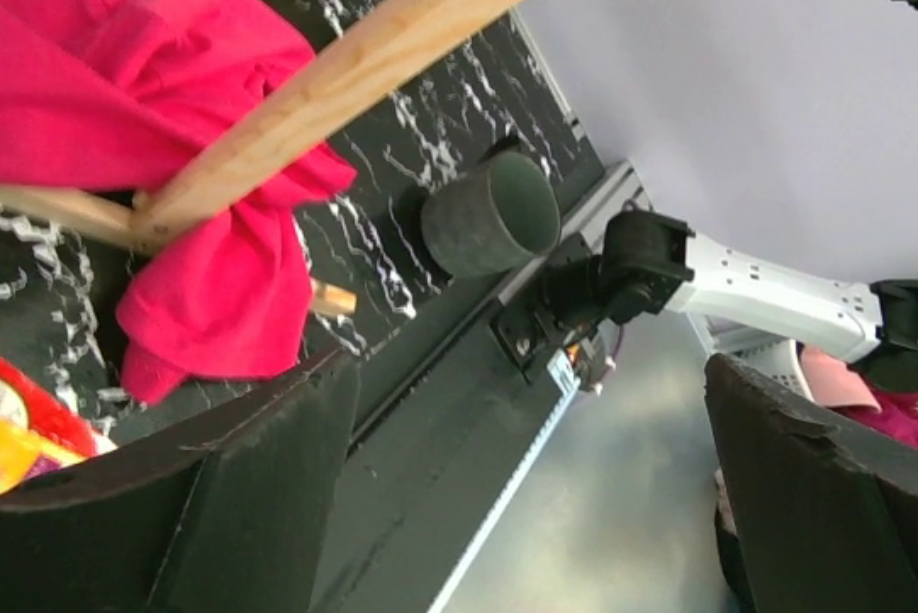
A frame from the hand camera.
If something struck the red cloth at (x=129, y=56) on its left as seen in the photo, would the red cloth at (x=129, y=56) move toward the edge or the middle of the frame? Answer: The middle.
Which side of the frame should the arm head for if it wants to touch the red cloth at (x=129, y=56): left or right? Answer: Left.
